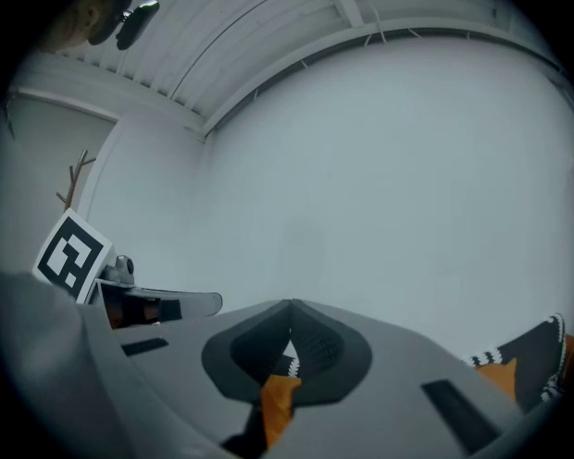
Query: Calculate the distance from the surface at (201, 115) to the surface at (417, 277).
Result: A string stretched from the surface at (201, 115) to the surface at (417, 277) would measure 2129 millimeters.
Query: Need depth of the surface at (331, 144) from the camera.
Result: The range from the camera to the surface at (331, 144) is 571 millimeters.
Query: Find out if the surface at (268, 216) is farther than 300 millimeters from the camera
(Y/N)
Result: Y
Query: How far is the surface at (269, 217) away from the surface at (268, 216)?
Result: The distance of the surface at (269, 217) from the surface at (268, 216) is about 9 millimeters.
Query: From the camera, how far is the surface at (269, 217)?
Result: Seen from the camera, the surface at (269, 217) lies at a depth of 691 millimeters.
